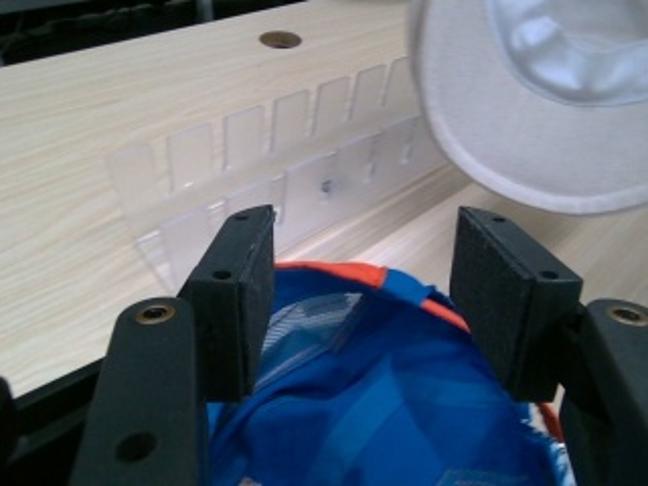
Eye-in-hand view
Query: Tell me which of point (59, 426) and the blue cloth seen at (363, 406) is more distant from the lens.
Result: blue cloth seen at (363, 406)
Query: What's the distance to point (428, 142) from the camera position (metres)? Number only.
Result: 0.328
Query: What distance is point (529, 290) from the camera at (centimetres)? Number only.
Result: 7.8
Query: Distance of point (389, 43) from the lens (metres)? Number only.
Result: 0.536
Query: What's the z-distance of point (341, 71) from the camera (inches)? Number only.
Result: 18.6
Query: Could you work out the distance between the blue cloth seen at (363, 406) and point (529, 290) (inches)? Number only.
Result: 4.6
